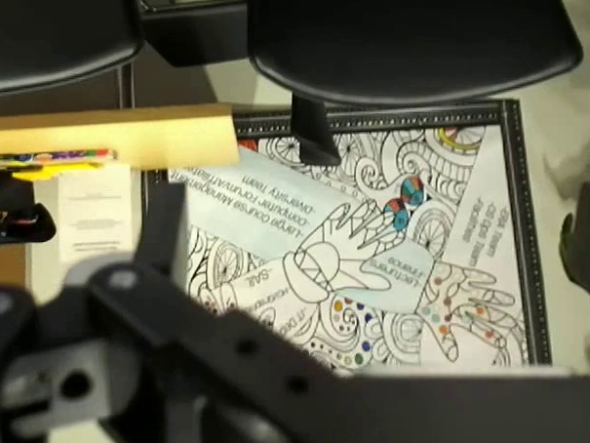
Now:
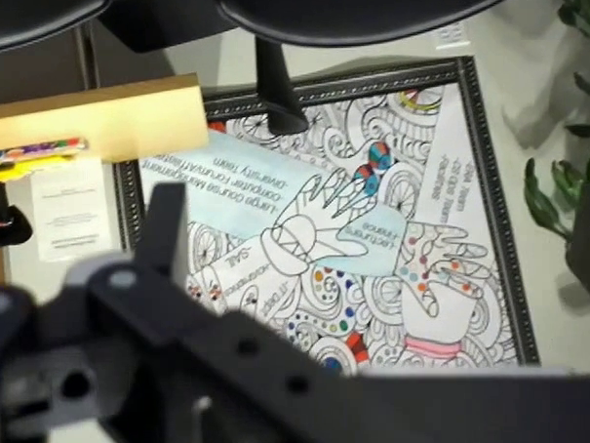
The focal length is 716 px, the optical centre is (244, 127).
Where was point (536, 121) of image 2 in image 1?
[579, 173]
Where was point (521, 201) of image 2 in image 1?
[555, 254]
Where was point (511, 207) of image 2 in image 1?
[544, 258]
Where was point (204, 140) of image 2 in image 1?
[234, 158]
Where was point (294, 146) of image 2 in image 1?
[325, 173]
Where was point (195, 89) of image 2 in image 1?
[227, 117]
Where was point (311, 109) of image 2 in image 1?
[346, 137]
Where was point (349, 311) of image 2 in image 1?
[366, 345]
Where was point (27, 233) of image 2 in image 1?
[50, 232]
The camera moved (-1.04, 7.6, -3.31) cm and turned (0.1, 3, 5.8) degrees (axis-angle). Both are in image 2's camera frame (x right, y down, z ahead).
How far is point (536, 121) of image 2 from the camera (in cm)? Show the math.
In image 1: (579, 173)
Lens distortion: small
Corrected for the turn = (579, 173) rotated by (-0.1, -3, -5.8) degrees = (537, 142)
Parallax in y = 142 − 121 = 21 px
Pixels from centre = 142 − 127 = 15 px
Depth = (focal length × move down − pixels from centre × move ahead) / parallax = (716 × 7.6 − 15 × (-3.31)) / 21 = (5441.6 − (-49.65)) / 21 = 5491.25 / 21 = 261.5 cm
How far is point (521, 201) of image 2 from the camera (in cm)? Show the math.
In image 1: (555, 254)
Lens distortion: small
Corrected for the turn = (555, 254) rotated by (-0.1, -3, -5.8) degrees = (522, 223)
Parallax in y = 223 − 201 = 22 px
Pixels from centre = 223 − 127 = 96 px
Depth = (focal length × move down − pixels from centre × move ahead) / parallax = (716 × 7.6 − 96 × (-3.31)) / 22 = (5441.6 − (-317.76)) / 22 = 5759.36 / 22 = 261.8 cm
